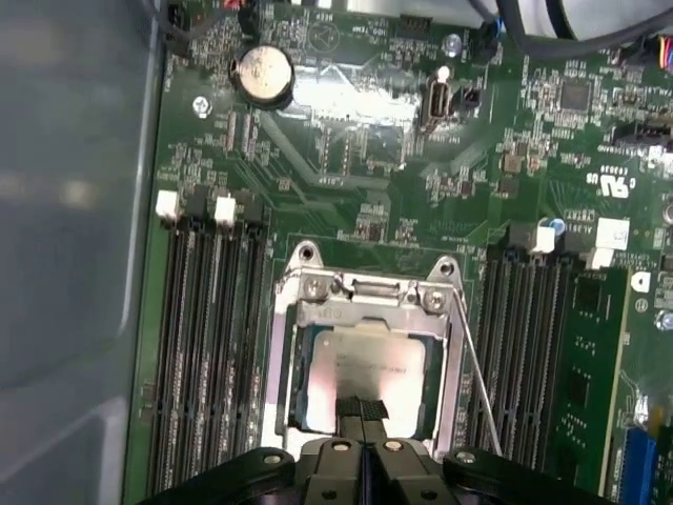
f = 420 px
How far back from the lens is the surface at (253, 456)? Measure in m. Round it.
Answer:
around 0.11 m
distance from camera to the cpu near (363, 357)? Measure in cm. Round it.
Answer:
around 16 cm
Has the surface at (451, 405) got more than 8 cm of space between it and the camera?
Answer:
yes
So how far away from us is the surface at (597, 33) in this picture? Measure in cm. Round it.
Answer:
around 18 cm
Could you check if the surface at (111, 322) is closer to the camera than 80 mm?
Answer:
no
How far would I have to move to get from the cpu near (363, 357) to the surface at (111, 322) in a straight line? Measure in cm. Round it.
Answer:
around 9 cm
